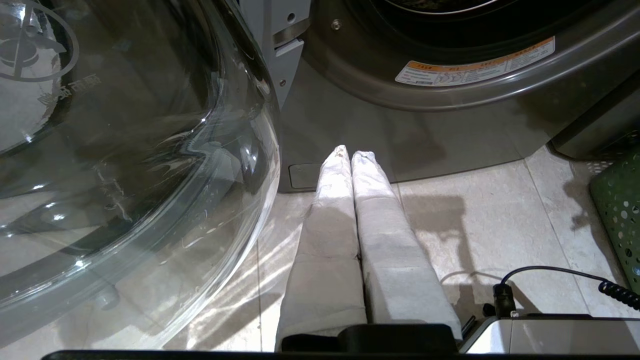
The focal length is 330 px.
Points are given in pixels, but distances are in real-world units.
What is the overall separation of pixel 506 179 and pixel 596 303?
12.02 inches

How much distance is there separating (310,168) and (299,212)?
0.462 ft

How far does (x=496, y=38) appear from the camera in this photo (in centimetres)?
46.8

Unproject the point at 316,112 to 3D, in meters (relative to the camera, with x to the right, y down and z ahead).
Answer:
(-0.005, -0.103, 0.481)

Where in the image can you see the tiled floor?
[500,224]

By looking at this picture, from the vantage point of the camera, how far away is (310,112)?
18.98 inches

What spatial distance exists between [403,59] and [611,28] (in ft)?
0.959

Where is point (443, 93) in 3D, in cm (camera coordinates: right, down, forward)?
(19.3, -13.9, 50.9)

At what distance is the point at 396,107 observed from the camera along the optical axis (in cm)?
49.7

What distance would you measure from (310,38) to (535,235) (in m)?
0.664

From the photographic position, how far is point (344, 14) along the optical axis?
37.9cm

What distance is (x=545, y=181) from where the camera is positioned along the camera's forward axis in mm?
781

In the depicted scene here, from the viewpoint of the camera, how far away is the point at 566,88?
21.07 inches

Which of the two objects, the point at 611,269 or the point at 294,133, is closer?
the point at 294,133

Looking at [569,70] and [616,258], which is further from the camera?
[616,258]

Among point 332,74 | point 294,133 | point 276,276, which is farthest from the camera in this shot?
point 276,276

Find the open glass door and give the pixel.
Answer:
(124, 149)

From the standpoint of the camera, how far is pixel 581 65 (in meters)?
0.487

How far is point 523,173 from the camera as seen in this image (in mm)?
789
